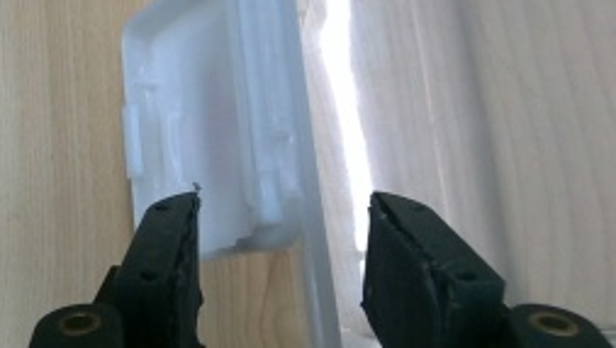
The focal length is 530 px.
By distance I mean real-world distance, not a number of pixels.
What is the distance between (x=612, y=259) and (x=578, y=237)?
14 millimetres

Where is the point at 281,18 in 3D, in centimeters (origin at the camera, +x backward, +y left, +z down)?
(-10.3, 0.5, -3.0)

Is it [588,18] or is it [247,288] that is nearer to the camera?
[247,288]

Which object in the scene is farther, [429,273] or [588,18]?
[588,18]

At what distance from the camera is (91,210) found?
7.29 inches

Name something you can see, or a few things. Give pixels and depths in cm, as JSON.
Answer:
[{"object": "latch", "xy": [213, 142], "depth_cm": 12.5}]

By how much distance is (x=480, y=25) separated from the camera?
0.217 m

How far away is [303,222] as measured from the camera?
0.099 metres

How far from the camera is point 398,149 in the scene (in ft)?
0.666

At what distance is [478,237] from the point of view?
0.654 ft

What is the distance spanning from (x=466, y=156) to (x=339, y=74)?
56 millimetres

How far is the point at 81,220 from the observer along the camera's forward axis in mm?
184

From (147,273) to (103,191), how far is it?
0.127 m

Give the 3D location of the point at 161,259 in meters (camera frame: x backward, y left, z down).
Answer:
(-0.075, 0.021, 0.012)

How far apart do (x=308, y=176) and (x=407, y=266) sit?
0.026 meters

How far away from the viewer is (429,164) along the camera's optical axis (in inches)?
8.00

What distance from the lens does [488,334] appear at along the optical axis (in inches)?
2.85

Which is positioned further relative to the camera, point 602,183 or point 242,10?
point 602,183
